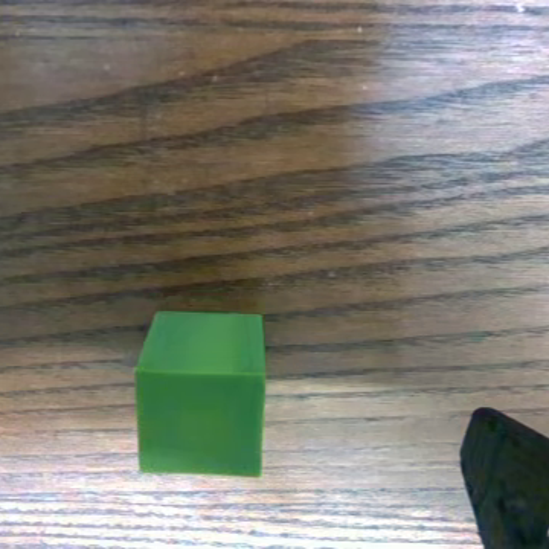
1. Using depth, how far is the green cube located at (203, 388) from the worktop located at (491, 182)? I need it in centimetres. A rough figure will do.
~7 cm
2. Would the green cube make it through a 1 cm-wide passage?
no
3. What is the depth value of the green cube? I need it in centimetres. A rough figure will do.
~10 cm
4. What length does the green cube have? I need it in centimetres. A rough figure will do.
~4 cm
